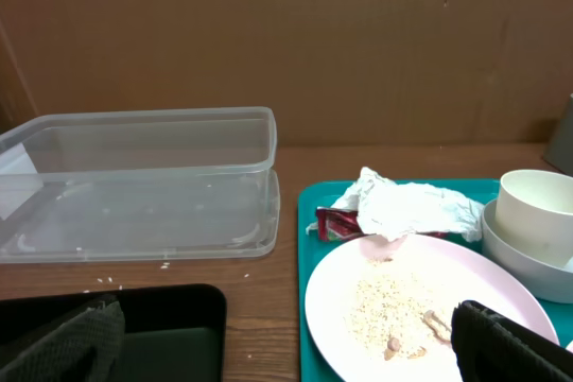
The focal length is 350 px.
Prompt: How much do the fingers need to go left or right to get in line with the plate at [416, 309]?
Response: To be in line with the plate at [416, 309], the fingertips should slide 0.105 m to the right.

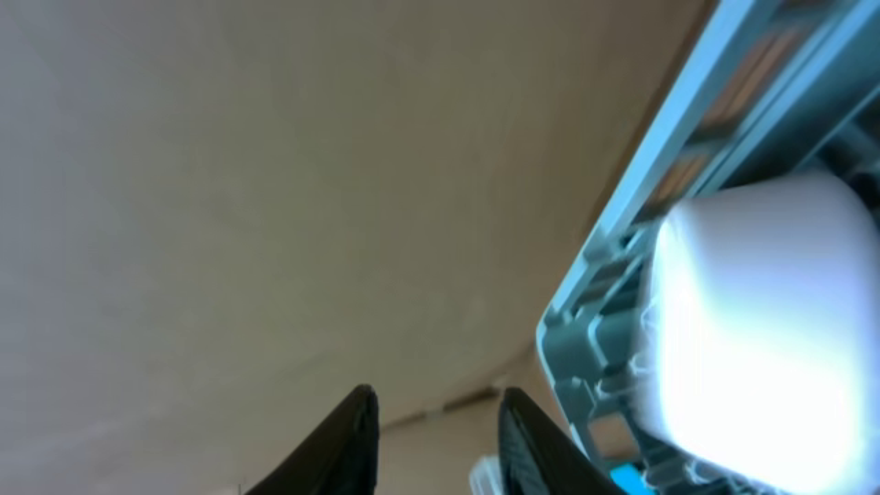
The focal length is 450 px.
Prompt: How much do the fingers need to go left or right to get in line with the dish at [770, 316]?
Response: To be in line with the dish at [770, 316], the fingertips should slide 0.105 m to the right.

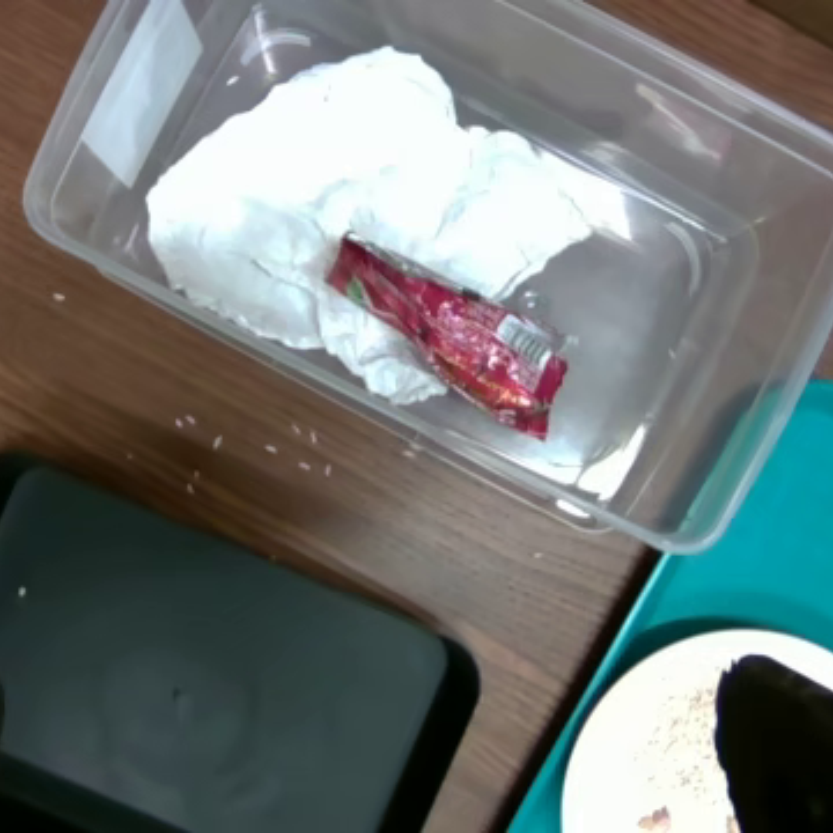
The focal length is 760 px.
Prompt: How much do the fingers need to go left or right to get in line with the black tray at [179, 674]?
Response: To be in line with the black tray at [179, 674], the fingertips should slide 0.099 m to the left.

